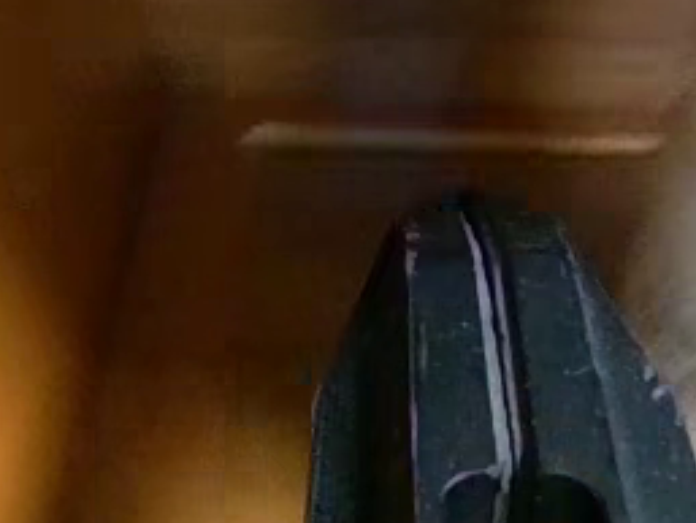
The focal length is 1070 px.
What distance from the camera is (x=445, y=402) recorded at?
74mm

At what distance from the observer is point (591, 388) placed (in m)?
0.076

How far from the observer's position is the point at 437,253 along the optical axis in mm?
88

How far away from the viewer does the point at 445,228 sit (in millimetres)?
91
